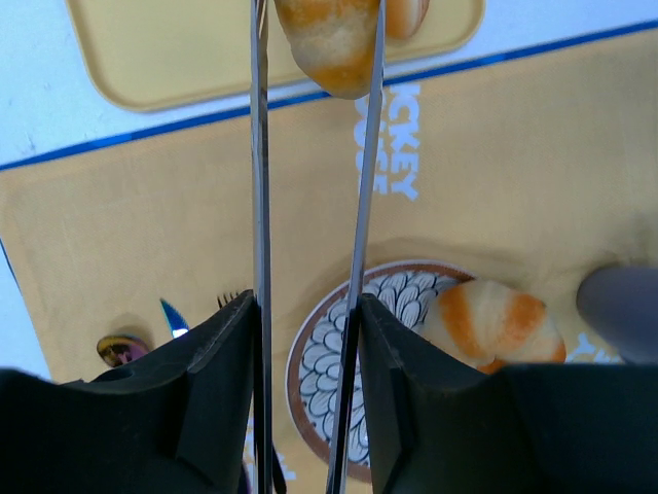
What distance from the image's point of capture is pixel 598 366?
0.034 meters

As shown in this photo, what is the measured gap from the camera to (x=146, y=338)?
13.49 inches

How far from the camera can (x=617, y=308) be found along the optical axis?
1.073ft

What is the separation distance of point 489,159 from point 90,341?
374 millimetres

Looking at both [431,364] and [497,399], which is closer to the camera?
[497,399]

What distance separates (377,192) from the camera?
338 mm

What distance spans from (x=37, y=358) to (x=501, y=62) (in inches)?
18.22

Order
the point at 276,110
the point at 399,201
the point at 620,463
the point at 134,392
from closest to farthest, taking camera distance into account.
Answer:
the point at 620,463 → the point at 134,392 → the point at 276,110 → the point at 399,201

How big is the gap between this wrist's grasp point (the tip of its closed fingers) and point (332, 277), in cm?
19.9

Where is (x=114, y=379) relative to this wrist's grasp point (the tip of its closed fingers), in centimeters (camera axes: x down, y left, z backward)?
(0.5, 3.1, 8.0)

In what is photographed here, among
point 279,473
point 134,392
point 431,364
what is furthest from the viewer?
point 279,473

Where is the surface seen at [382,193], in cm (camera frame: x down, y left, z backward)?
(-5.0, -4.9, -33.9)

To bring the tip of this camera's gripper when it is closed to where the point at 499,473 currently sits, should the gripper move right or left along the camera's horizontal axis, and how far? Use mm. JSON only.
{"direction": "right", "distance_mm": 22}

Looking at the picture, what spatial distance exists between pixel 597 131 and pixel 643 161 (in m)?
0.053

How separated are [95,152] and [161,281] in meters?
0.113

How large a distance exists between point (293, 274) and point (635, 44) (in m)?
0.347

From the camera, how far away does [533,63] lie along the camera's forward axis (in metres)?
0.330

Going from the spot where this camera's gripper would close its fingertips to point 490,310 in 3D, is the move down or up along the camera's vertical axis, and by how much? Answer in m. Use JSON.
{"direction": "down", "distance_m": 0.025}

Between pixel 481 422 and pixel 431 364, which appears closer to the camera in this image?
pixel 481 422

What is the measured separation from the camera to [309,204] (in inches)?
13.18

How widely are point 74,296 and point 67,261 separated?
30 mm

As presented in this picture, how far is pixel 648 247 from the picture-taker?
0.372m

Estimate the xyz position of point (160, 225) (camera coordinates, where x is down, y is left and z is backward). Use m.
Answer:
(-0.022, 0.134, -0.327)

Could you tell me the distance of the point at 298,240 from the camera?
0.340 m

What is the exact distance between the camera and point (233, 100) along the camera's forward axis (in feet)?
1.032

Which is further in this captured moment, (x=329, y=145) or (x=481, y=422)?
(x=329, y=145)

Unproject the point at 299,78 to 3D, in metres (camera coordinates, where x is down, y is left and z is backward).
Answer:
(-0.137, 0.020, -0.315)
